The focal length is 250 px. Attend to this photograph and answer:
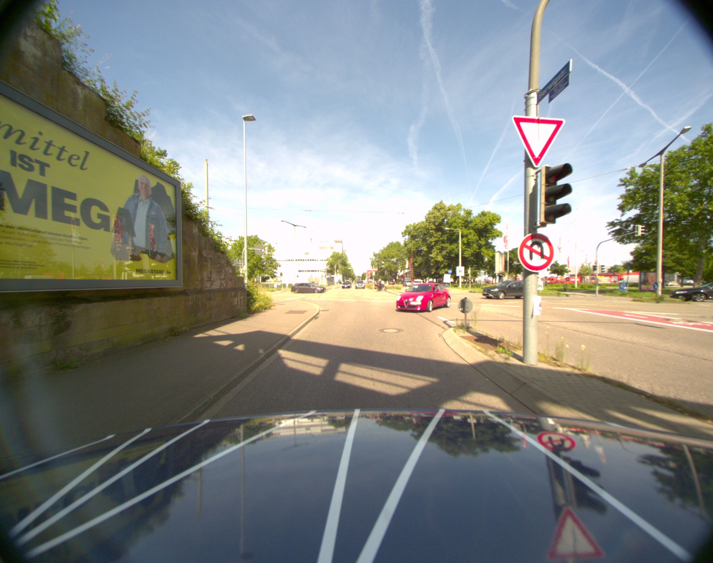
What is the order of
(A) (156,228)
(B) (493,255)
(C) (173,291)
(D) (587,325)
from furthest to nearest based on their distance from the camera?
(B) (493,255), (D) (587,325), (C) (173,291), (A) (156,228)

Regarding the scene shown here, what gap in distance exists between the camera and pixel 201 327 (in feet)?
26.0

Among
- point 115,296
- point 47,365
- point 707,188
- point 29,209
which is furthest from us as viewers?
point 707,188

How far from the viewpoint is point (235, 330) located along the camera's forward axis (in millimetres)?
8206

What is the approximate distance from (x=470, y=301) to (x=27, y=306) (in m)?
19.8

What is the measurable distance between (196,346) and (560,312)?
15.5 m

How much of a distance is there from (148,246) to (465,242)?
63127mm

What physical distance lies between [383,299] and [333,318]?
33.7 feet

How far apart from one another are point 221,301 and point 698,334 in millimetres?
15356

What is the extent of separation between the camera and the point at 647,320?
1003 cm

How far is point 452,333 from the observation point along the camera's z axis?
22.0 ft

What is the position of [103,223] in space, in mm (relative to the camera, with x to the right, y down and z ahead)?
(-4802, -1146, 4717)

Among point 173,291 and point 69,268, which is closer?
point 69,268

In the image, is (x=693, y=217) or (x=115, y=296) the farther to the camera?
(x=693, y=217)

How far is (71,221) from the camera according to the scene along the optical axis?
4.21 meters

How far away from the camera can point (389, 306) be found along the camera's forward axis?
51.5ft

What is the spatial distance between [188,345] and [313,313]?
659cm

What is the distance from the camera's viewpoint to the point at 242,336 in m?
7.35

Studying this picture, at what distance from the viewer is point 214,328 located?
335 inches

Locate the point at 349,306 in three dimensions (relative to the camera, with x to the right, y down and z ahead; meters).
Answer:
(-0.52, 1.48, 16.27)

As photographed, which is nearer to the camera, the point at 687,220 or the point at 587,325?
the point at 587,325

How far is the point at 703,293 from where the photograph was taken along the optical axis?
56.3 feet

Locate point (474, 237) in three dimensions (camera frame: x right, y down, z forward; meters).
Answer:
(26.73, -10.77, 57.17)
